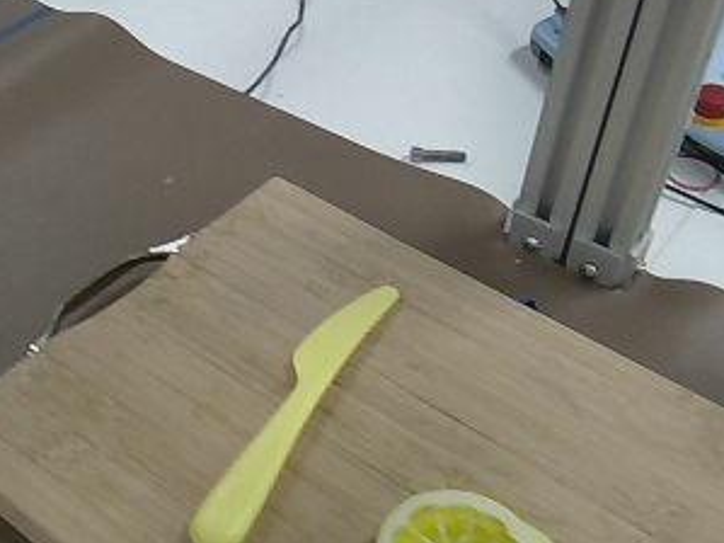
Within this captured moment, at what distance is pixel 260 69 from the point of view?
91.9cm

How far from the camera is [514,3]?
1038mm

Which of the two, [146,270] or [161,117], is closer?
[146,270]

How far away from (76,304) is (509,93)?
1.609 feet

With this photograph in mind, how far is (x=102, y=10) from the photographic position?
96.8 centimetres

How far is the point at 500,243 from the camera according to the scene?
0.599 m

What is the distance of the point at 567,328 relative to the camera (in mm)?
539

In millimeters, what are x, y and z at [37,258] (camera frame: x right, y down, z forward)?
(-166, -7, 563)

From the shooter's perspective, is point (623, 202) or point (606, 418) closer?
point (606, 418)

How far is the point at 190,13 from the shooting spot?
0.978m

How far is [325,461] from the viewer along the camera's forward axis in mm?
464

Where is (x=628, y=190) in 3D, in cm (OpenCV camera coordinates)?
(12.6, -3.9, 54.7)

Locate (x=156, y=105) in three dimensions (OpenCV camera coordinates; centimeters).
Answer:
(-12.6, -10.2, 67.6)

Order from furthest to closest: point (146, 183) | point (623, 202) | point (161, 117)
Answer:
point (161, 117)
point (146, 183)
point (623, 202)

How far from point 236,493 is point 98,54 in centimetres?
37.5

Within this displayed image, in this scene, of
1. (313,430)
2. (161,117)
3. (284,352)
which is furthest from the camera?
(161,117)

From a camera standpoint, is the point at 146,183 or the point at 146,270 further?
the point at 146,183

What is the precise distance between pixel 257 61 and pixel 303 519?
1.835ft

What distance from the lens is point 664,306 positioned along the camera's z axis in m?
0.573

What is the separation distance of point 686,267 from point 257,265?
0.348m

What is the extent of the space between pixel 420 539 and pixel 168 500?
0.332 feet

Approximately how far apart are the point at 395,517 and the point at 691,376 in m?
0.187

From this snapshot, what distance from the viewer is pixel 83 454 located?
453mm
